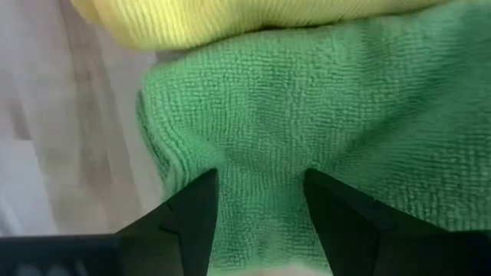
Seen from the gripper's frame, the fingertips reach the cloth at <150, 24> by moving 4.4 cm to the left, 6.2 cm up and 0.1 cm forward.
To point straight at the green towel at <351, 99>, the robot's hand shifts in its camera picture up.
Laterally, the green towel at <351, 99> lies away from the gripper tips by 3.2 cm to the right.
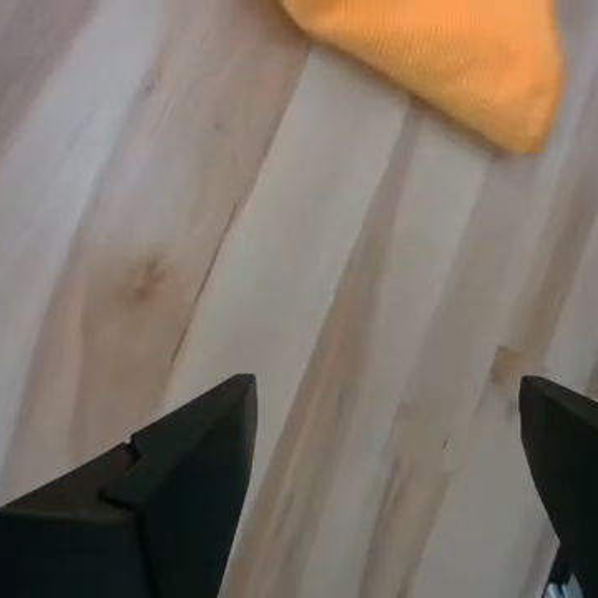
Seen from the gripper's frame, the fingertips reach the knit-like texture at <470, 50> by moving 3.8 cm to the right, 7.6 cm up and 12.3 cm forward.
